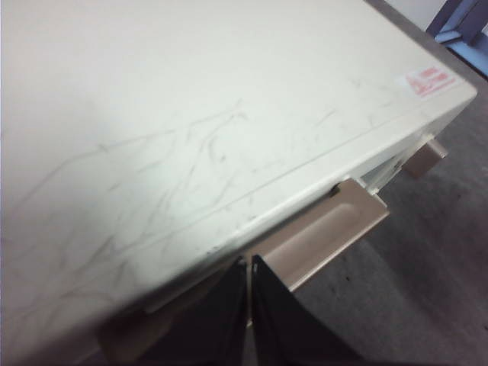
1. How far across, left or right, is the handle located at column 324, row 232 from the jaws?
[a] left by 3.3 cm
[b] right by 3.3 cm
b
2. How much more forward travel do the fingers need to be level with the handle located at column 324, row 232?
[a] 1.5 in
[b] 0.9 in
b
